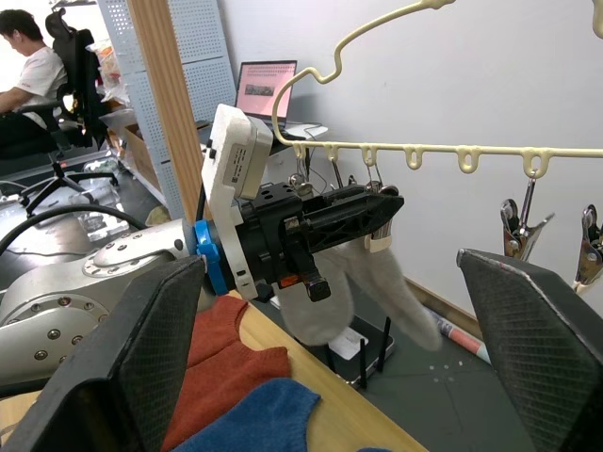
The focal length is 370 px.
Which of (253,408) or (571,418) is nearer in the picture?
(571,418)

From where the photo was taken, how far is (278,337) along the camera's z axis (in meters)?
0.45

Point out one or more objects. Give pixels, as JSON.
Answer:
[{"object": "grey sock", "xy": [386, 284]}]

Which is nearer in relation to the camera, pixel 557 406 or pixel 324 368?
pixel 557 406

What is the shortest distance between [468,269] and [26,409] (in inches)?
19.44

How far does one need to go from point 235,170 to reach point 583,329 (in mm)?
166

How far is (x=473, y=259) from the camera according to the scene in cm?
10.0

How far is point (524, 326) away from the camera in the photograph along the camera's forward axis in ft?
0.25

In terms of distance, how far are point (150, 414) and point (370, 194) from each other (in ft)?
0.65

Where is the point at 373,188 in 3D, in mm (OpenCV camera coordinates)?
(49, -24, 253)

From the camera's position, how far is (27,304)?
0.19 meters

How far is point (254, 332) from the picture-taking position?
45.8cm

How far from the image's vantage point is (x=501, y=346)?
84 mm

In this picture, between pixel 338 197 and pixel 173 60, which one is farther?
pixel 173 60

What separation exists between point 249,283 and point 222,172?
71mm

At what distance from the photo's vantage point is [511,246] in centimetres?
23.5

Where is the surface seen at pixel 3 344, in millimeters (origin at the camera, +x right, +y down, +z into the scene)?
(-150, 61, 182)

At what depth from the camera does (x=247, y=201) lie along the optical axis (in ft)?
0.76
